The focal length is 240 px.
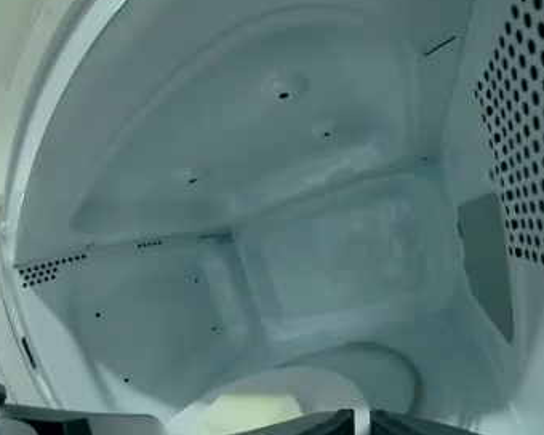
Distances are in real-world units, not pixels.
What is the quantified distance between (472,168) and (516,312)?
7.3cm

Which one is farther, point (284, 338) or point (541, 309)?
point (284, 338)

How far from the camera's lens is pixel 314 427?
0.233ft

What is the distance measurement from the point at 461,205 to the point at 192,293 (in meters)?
0.307

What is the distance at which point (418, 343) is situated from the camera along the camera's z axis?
6.92 inches

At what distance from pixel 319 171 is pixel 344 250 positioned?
0.337 feet

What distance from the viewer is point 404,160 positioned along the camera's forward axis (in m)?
0.219

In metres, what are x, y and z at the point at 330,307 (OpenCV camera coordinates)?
(0.073, 0.118, 0.298)

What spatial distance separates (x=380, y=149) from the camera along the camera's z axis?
0.206 meters

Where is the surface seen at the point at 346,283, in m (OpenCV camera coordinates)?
(0.090, 0.082, 0.286)

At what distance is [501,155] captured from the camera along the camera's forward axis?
0.058 meters

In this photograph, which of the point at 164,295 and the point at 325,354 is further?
the point at 164,295

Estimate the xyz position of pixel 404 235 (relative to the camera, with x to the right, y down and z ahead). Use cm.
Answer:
(14.6, 1.5, 24.7)

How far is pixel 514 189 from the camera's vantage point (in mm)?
52

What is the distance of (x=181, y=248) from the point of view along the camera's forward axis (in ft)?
1.004

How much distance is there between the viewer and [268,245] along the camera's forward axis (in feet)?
1.140

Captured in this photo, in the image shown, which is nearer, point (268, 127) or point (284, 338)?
point (268, 127)

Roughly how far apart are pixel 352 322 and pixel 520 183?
0.272m

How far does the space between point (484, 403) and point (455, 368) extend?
0.047 m

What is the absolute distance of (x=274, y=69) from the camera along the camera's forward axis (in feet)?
0.381

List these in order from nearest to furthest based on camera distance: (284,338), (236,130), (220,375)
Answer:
(236,130)
(220,375)
(284,338)

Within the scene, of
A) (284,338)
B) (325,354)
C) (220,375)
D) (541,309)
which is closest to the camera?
(541,309)

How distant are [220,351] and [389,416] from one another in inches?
10.46
